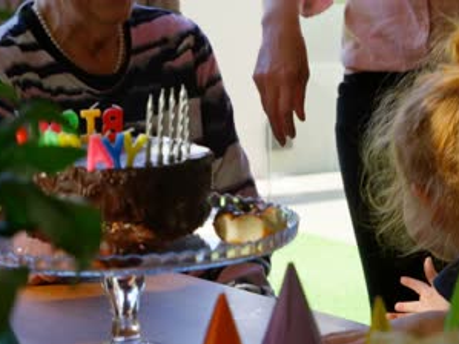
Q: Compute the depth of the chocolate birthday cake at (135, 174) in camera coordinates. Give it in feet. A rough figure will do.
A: 6 ft
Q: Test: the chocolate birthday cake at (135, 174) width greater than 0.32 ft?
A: Yes
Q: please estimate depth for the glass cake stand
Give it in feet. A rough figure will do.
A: 5 ft
